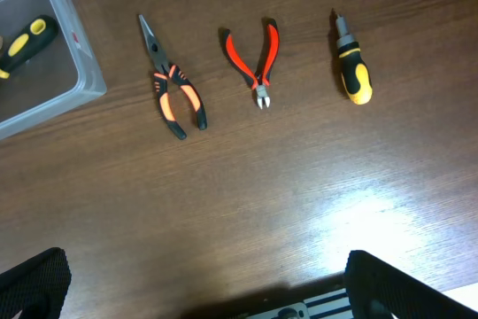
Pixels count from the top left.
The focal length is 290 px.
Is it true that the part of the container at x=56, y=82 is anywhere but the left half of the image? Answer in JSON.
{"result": "no"}
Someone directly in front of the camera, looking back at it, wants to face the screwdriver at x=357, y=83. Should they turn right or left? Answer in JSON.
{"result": "left"}
